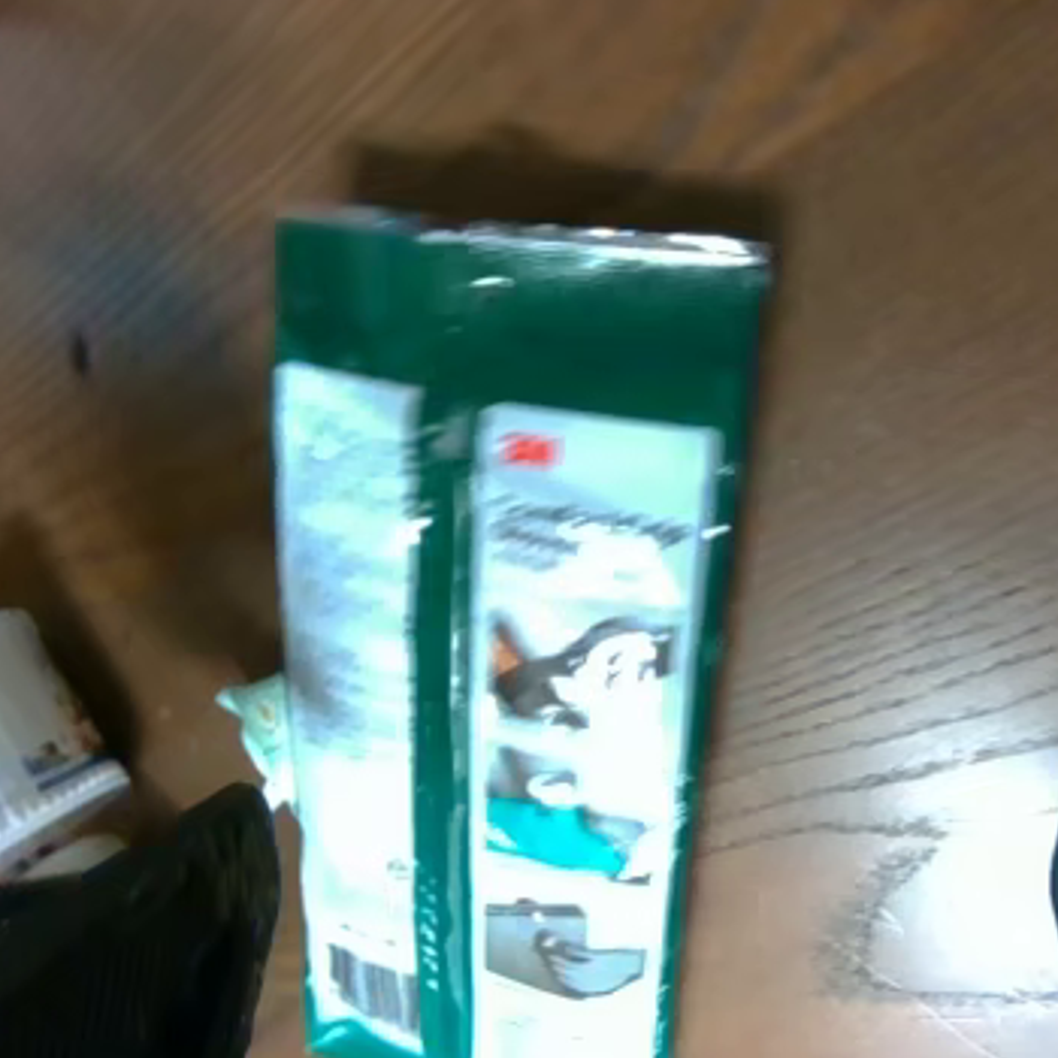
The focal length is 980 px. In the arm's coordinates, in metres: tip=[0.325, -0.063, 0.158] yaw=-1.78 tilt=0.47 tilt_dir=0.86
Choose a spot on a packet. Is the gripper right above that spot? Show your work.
Packet: pixel (518, 370)
Where the gripper would land: (934, 527)
Offset right in the image ≈ -0.098 m
Offset up in the image ≈ 0.038 m
Image right, in the arm's axes = (cos(yaw), sin(yaw)) = (cos(-1.78), sin(-1.78)) = (-0.208, -0.978)
Image up, in the arm's axes = (-sin(yaw), cos(yaw)) = (0.978, -0.208)
Move = offset right · image right + offset up · image up = -0.098 · (-0.208, -0.978) + 0.038 · (0.978, -0.208) = (0.058, 0.088) m
Goal = tip + move = (0.325, -0.063) + (0.058, 0.088) = (0.383, 0.025) m
Distance to move = √(0.058² + 0.088²) = 0.105 m
Lined up (within 0.02 m)? 0.105 ≥ 0.02, so no
